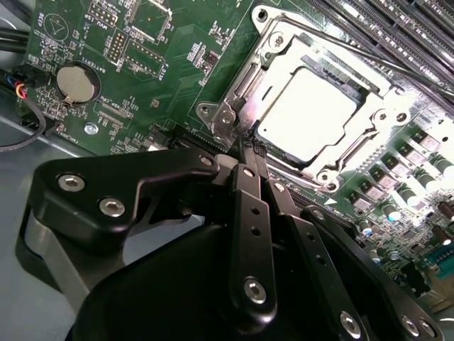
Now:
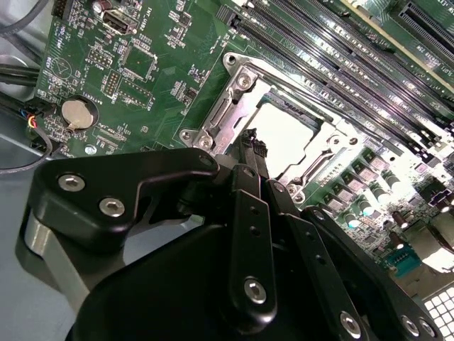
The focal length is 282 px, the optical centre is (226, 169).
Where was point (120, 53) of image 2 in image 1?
[128, 7]
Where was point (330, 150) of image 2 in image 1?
[373, 128]
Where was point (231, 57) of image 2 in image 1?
[262, 12]
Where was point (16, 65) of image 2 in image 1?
[3, 27]
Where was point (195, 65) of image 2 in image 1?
[218, 22]
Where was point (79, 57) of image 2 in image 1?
[77, 13]
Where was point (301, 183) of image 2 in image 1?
[336, 168]
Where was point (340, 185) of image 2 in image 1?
[380, 170]
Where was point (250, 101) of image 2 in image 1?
[283, 66]
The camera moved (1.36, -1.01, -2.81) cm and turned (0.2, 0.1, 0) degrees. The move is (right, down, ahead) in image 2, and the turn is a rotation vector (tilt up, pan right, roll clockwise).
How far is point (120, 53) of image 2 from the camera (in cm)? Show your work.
Match in image 1: (128, 7)
Lens distortion: small
Without the rotation = (128, 7) rotated by (-0.2, -0.1, 0) degrees = (128, 8)
Parallax in y = 8 - 53 = -45 px
Pixels from centre = 8 - 169 = -161 px
Depth = (focal length * move down - pixels from centre * move ahead) / parallax = (282 * (-1.01) - (-161) * (-2.81)) / (-45) = (-284.82 - 452.41) / (-45) = -737.23 / (-45) = 16.4 cm
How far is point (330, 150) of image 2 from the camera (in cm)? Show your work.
Match in image 1: (373, 128)
Lens distortion: small
Without the rotation = (373, 128) rotated by (-0.2, -0.1, 0) degrees = (372, 129)
Parallax in x = 372 - 330 = 42 px
Pixels from centre = 372 - 226 = 146 px
Depth = (focal length * move right - pixels from centre * move ahead) / parallax = (282 * 1.36 - 146 * (-2.81)) / 42 = (383.52 - (-410.26)) / 42 = 793.78 / 42 = 18.9 cm
